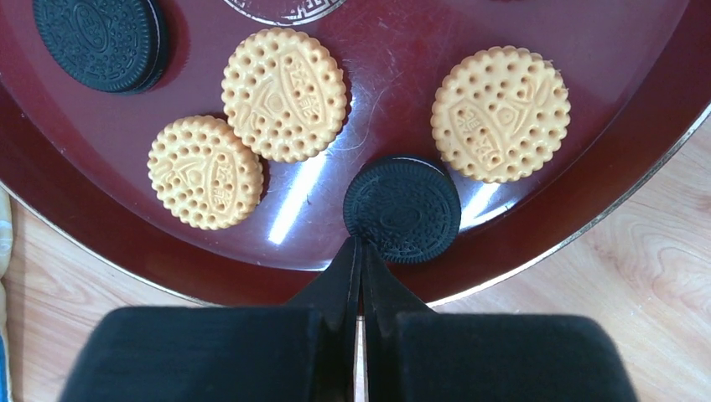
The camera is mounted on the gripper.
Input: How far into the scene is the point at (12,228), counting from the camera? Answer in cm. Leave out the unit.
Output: 18.7
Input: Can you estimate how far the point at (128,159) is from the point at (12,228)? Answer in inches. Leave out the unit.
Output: 3.4
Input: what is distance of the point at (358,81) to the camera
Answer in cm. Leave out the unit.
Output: 13.9
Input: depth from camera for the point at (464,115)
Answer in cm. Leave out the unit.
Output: 12.8
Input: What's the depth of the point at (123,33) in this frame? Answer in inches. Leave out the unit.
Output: 5.2
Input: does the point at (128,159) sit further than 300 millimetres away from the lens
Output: No.
